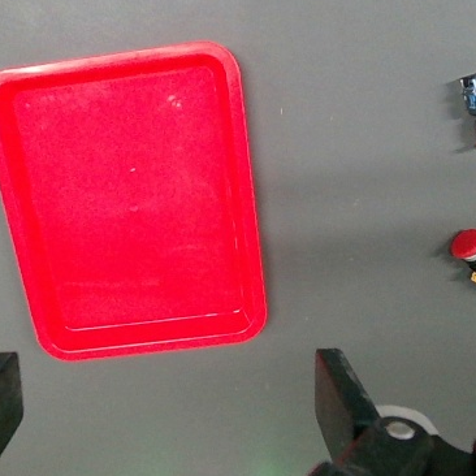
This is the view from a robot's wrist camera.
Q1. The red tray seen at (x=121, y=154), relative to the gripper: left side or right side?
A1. left

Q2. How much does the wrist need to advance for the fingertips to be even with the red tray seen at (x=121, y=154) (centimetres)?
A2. 39.1

